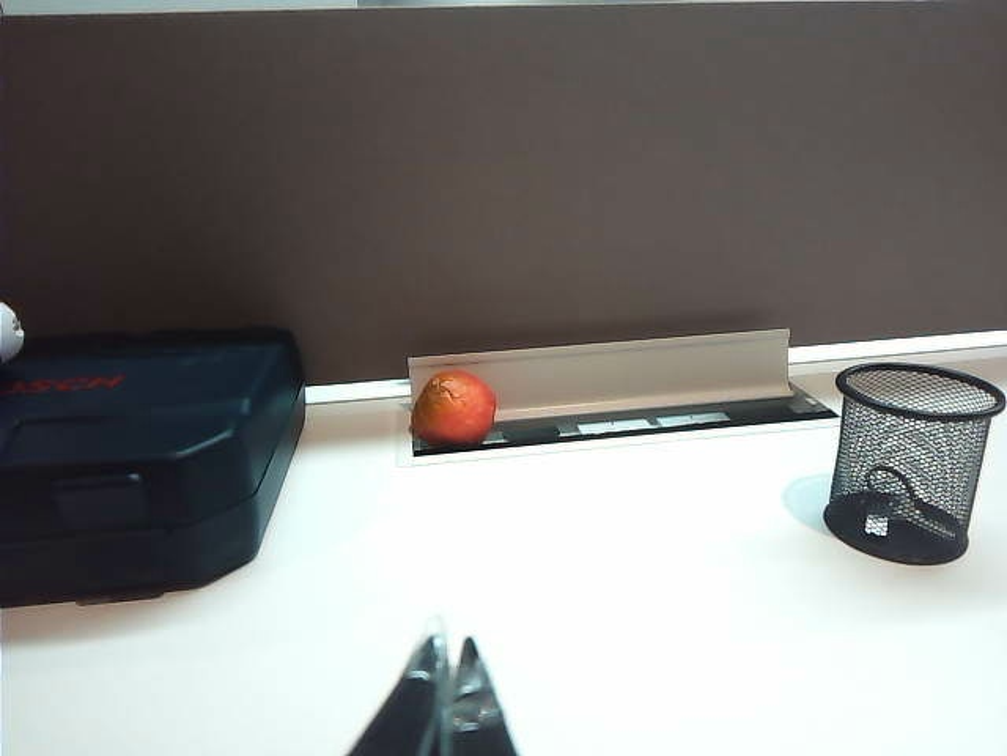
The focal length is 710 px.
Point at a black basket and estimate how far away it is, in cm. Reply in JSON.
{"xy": [914, 418], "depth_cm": 40.0}
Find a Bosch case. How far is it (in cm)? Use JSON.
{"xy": [148, 448], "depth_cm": 40.9}
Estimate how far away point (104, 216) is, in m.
0.60
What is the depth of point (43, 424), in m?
0.44
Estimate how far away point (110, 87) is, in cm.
56.8
